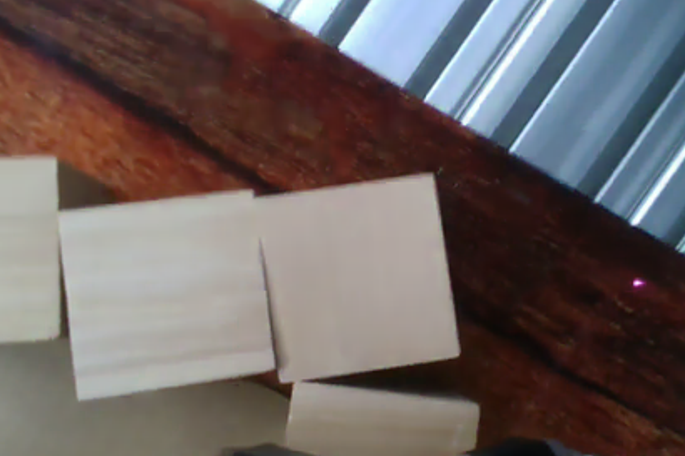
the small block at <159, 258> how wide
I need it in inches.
2.3
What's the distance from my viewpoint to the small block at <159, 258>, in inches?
9.2
